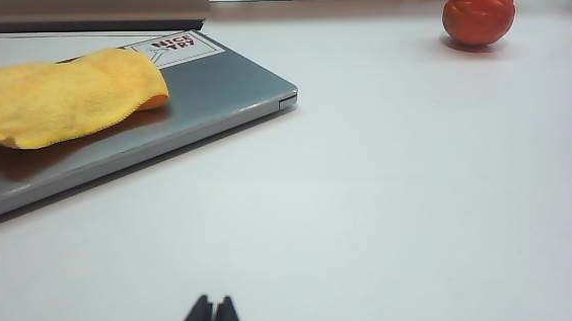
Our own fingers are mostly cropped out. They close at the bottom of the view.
Relative to my gripper, is the rag on the left or the right? Tell me briefly.
Left, no doubt.
For alignment with the laptop, what lateral step should the arm take? Tell me briefly.
Close to 5.1 cm to the left.
Forward gap along the gripper's pointing direction between gripper tips and the rag? Tell me briefly.
Approximately 26.6 cm.
tcp to the laptop along the approach axis, how far
Tell me briefly.
Around 33.6 cm forward.
